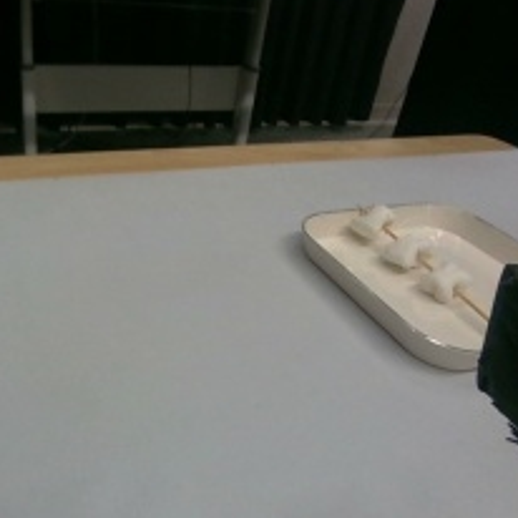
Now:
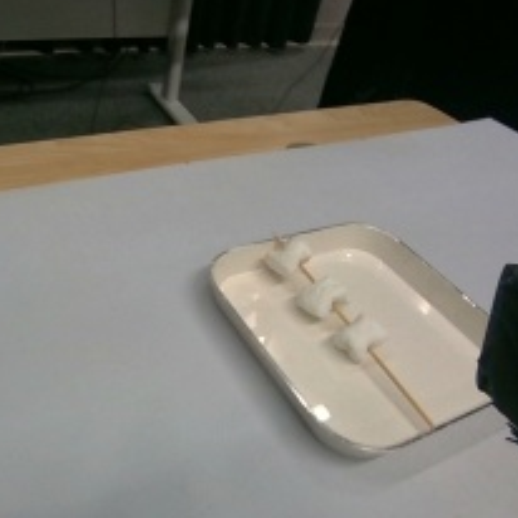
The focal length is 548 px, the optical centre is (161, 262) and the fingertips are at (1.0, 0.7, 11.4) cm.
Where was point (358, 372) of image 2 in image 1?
[445, 311]
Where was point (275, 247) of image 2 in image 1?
[360, 215]
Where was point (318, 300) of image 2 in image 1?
[403, 250]
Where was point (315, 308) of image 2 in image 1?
[401, 257]
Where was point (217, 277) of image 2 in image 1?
[310, 232]
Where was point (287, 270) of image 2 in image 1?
[372, 230]
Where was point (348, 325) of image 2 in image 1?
[433, 271]
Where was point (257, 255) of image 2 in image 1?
[343, 222]
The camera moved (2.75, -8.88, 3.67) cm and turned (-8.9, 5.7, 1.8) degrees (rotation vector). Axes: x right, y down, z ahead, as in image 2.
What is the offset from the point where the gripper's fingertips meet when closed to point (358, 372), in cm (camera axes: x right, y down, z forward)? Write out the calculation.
In image 1: (445, 311)
Lens distortion: small
With the camera's turn undone = (445, 311) rotated by (8.9, -5.7, -1.8) degrees = (379, 218)
Shift in y = 218 - 372 = -154 px
Pixels from centre = 218 - 262 = -44 px
Depth = (focal length × move down - pixels from centre × move ahead) / shift = (548 × (-8.88) - (-44) × 3.67) / (-154) = (-4866.24 - (-161.48)) / (-154) = -4704.76 / (-154) = 30.6 cm
Right of the camera = (x - centre x) × depth / focal length = (358 - 161) × 30.6 / 548 = 11.0 cm
Down from the camera = (y - centre y) × depth / focal length = (372 - 262) × 30.6 / 548 = 6.1 cm
From the fingertips = (right, down, depth) - fingertips = (11.0, 6.1, 30.6) - (1.0, 0.7, 11.4) = (10.0, 5.4, 19.2) cm
Would the fingertips close on that exact spot? no
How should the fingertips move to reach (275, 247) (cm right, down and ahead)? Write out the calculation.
In image 1: (360, 215)
Lens distortion: small
With the camera's turn undone = (360, 215) rotated by (8.9, -5.7, -1.8) degrees = (302, 125)
Shift in y = 125 - 247 = -122 px
Pixels from centre = 125 - 262 = -137 px
Depth = (focal length × move down - pixels from centre × move ahead) / shift = (548 × (-8.88) - (-137) × 3.67) / (-122) = (-4866.24 - (-502.79)) / (-122) = -4363.45 / (-122) = 35.8 cm
Right of the camera = (x - centre x) × depth / focal length = (275 - 161) × 35.8 / 548 = 7.4 cm
Down from the camera = (y - centre y) × depth / focal length = (247 - 262) × 35.8 / 548 = -1.0 cm
From the fingertips = (right, down, depth) - fingertips = (7.4, -1.0, 35.8) - (1.0, 0.7, 11.4) = (6.4, -1.7, 24.4) cm
Would the fingertips close on that exact spot? no
